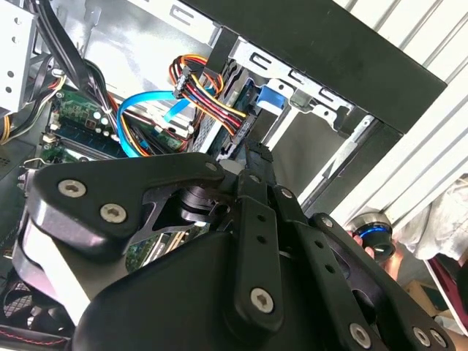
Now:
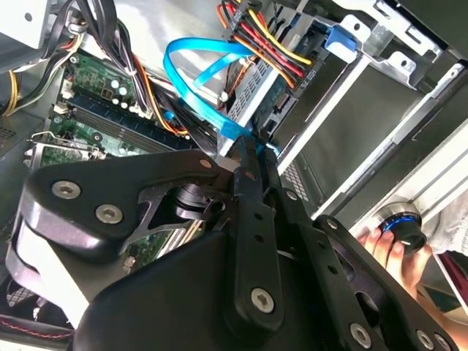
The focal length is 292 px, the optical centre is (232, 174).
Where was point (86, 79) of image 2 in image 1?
[72, 111]
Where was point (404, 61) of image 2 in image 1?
[326, 112]
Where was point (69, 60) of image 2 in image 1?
[55, 95]
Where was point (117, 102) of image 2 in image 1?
[100, 130]
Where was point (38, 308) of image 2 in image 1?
[32, 318]
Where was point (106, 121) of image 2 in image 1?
[89, 149]
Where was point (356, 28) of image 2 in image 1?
[281, 88]
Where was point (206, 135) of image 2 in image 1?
hidden
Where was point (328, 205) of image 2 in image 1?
hidden
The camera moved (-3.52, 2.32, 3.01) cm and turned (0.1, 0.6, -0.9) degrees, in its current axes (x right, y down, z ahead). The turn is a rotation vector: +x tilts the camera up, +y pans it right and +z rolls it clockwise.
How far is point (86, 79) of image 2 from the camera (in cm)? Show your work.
Match in image 1: (72, 111)
Lens distortion: small
With the camera's turn undone = (72, 111) rotated by (-0.1, -0.6, 0.9) degrees = (69, 109)
Parallax in y = 109 - 79 = 30 px
Pixels from centre = 109 - 174 = -65 px
Depth = (focal length × move down - pixels from centre × move ahead) / parallax = (292 × 2.32 - (-65) × 3.01) / 30 = (677.44 - (-195.65)) / 30 = 873.09 / 30 = 29.1 cm
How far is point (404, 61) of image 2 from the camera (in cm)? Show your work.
Match in image 1: (326, 112)
Lens distortion: small
With the camera's turn undone = (326, 112) rotated by (-0.1, -0.6, 0.9) degrees = (324, 114)
Parallax in x = 324 - 404 = -80 px
Pixels from centre = 324 - 232 = 92 px
Depth = (focal length × move right - pixels from centre × move ahead) / parallax = (292 × (-3.52) - 92 × 3.01) / (-80) = (-1027.84 - 276.92) / (-80) = -1304.76 / (-80) = 16.3 cm
